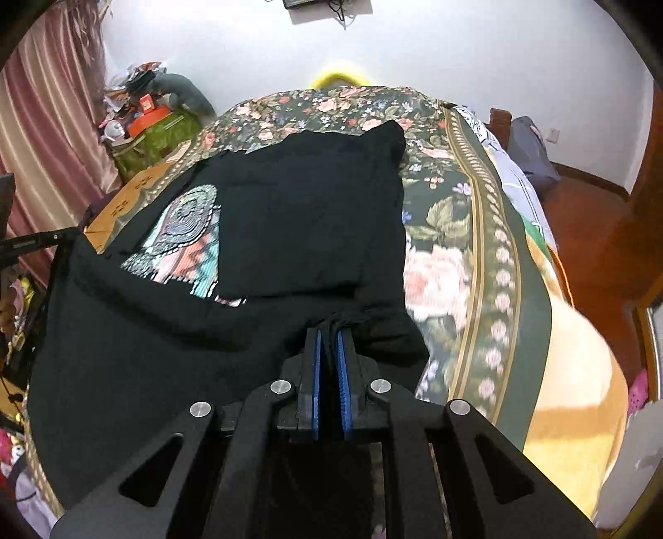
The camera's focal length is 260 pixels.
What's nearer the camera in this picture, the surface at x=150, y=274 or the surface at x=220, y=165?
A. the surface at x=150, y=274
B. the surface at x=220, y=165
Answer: A.
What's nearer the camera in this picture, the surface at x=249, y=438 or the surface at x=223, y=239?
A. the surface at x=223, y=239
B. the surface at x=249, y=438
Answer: B.
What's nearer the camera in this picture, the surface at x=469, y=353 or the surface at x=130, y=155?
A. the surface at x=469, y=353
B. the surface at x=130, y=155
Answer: A.
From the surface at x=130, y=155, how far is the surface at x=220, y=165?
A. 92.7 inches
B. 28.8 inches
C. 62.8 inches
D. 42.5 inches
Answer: C.
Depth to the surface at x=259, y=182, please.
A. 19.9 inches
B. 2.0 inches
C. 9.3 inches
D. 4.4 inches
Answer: C.
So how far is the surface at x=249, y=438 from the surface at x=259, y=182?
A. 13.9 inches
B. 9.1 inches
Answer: B.
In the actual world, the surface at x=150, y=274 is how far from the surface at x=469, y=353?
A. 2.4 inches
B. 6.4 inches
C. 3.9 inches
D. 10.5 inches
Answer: D.
